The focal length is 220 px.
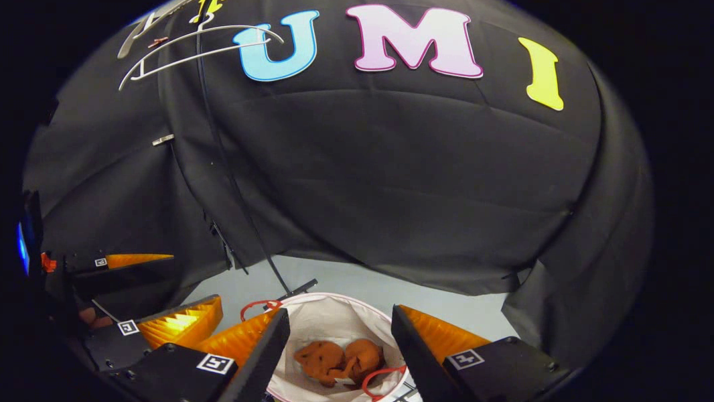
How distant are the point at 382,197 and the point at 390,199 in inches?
1.01

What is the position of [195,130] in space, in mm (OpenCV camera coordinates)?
(-661, -355, 660)

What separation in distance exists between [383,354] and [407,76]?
829 mm

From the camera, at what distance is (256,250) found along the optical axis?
1.10 metres

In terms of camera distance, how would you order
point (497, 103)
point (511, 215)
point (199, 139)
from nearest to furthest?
1. point (497, 103)
2. point (511, 215)
3. point (199, 139)

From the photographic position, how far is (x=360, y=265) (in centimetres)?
91.9

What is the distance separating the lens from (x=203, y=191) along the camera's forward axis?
0.83 metres

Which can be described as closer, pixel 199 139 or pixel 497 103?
pixel 497 103

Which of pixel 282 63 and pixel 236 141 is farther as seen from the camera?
pixel 236 141

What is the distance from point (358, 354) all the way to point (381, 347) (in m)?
0.08

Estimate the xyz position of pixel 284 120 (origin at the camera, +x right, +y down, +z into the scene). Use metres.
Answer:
(-0.217, -0.285, 0.592)

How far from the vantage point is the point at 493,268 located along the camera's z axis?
687 millimetres

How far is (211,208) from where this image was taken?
89.7 centimetres

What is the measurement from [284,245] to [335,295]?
2.252 feet

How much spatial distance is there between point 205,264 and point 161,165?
2.487 feet

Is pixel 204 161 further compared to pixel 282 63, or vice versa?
pixel 204 161

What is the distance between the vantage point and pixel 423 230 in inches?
26.87

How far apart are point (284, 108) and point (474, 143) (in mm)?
551

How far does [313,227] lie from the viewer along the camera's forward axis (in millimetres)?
814

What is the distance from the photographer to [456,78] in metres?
0.41

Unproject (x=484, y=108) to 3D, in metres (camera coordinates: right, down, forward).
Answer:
(0.332, -0.275, 0.428)

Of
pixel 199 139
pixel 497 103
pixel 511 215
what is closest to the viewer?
pixel 497 103

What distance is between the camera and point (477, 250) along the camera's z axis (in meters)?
0.67
